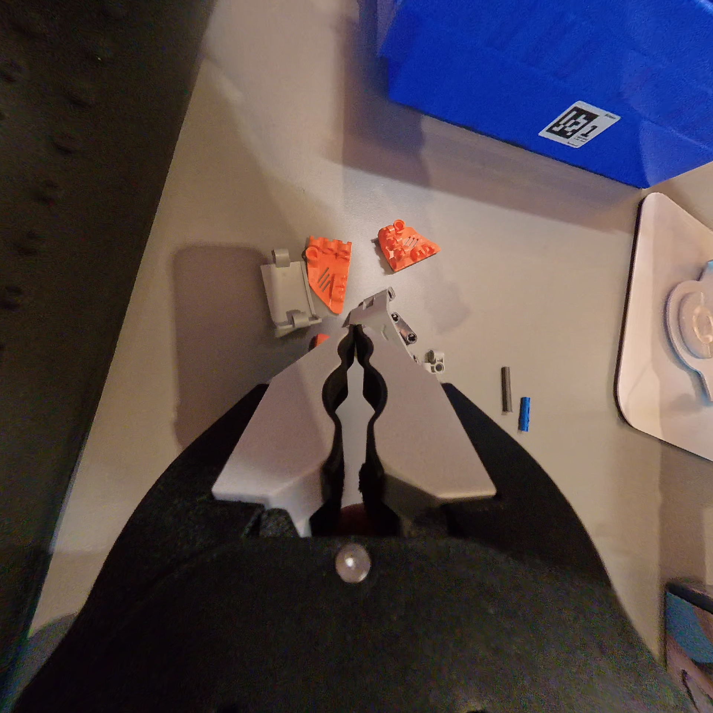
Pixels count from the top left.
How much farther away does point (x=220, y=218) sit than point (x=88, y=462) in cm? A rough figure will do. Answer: 3 centimetres
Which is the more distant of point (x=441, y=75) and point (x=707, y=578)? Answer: Point (x=707, y=578)
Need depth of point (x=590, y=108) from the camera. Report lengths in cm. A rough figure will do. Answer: 20 centimetres
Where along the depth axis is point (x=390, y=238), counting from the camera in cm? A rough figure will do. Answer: 18 centimetres
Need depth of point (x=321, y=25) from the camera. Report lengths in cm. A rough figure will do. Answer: 19 centimetres
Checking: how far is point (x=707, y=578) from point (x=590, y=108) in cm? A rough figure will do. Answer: 39 centimetres
